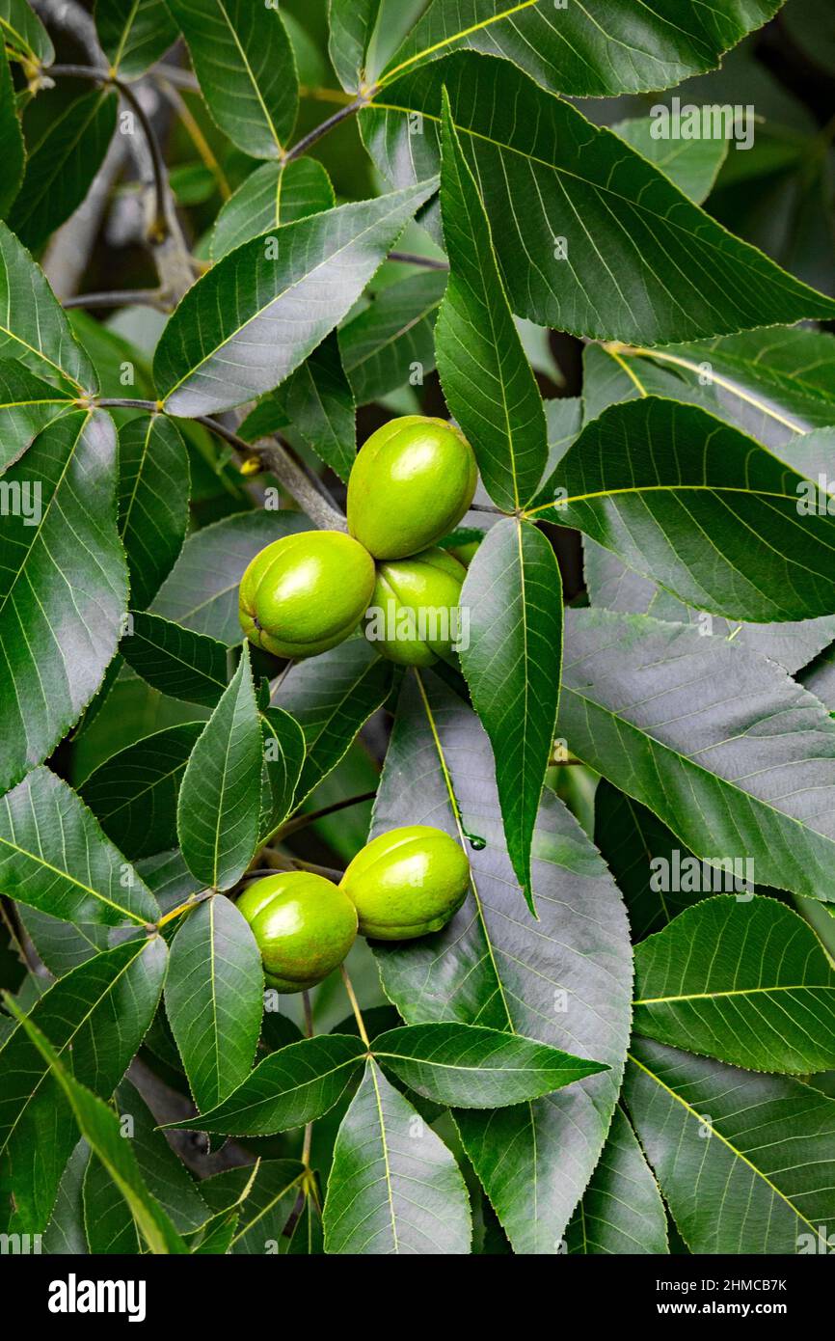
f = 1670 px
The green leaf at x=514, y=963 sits 0.41 metres from the camera.
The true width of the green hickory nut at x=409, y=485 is 0.04 metres.
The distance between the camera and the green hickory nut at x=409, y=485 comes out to 0.39 metres.
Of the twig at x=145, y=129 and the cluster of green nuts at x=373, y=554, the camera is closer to the cluster of green nuts.
